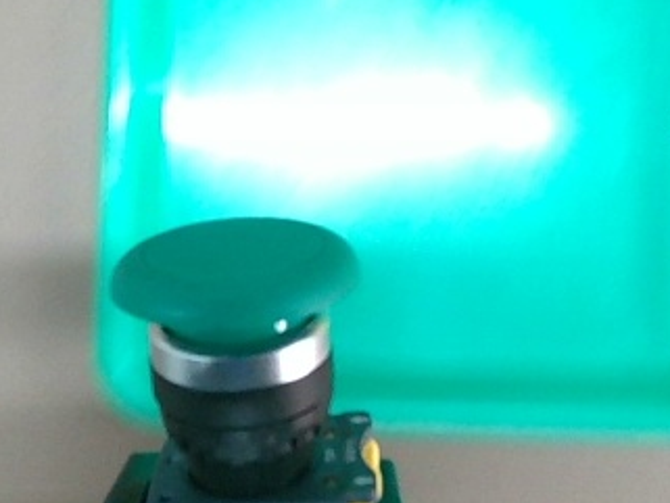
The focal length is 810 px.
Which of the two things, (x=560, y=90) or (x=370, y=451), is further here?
(x=560, y=90)

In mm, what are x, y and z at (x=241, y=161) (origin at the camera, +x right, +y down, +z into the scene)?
(-37, -36, 317)

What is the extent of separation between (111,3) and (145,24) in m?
0.018

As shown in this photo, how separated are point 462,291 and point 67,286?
0.157 m

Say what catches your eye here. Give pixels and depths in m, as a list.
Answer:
- green button [236,334]: 0.122 m

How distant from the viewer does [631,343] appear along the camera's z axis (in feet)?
1.092

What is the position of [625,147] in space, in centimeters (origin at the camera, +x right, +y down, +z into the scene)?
(11.7, -4.2, 32.6)

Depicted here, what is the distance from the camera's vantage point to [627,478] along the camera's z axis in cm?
33.8

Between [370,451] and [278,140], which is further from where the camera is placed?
[278,140]

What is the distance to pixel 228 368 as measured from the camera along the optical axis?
12.1 cm

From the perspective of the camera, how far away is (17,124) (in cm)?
31.1

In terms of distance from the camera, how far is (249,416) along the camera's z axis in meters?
0.124

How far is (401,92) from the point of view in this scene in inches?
12.58

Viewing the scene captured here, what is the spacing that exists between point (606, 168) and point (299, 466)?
23.5 centimetres

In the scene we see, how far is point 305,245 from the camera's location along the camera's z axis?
0.141 meters

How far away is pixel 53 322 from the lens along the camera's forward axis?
1.045 ft

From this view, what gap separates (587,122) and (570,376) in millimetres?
103
